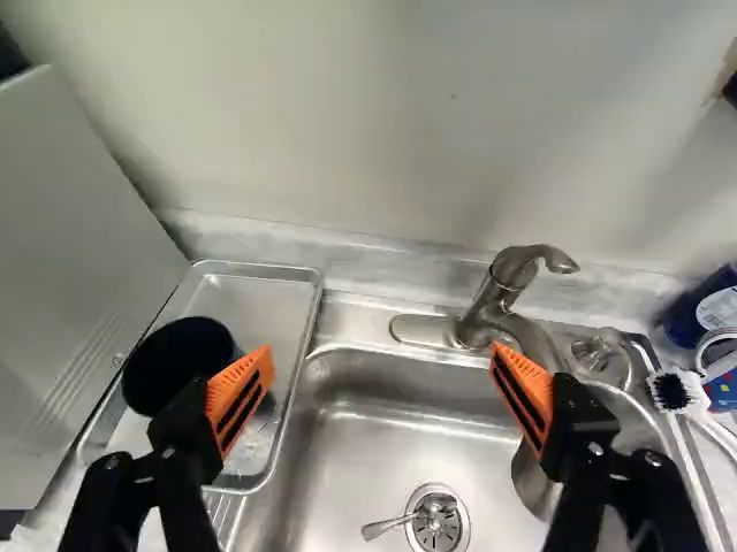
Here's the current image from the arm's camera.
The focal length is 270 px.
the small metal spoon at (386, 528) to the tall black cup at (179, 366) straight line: 0.430m
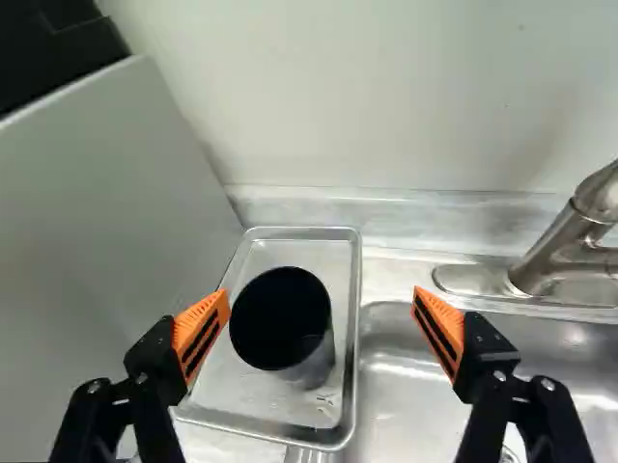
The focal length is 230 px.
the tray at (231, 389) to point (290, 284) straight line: 0.195m
